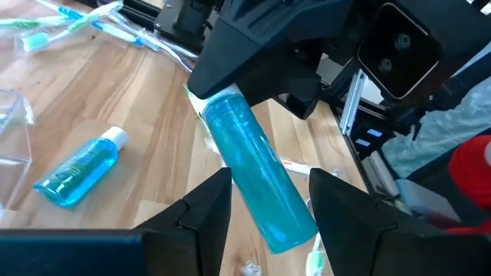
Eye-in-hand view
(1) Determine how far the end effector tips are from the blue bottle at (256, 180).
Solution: 6 mm
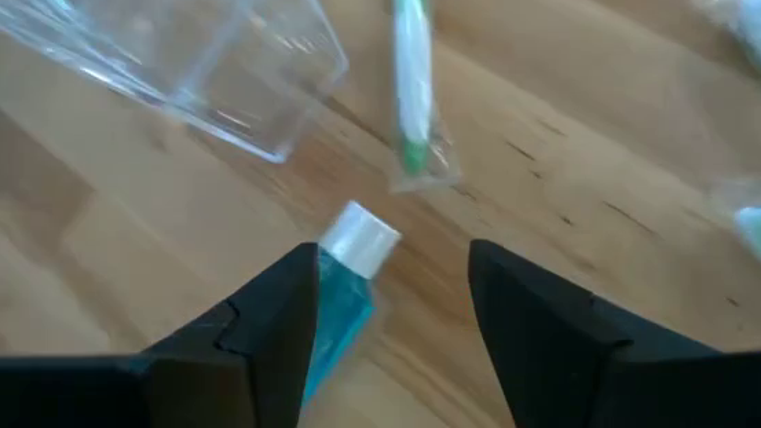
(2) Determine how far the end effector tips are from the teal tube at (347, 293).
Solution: 58 mm
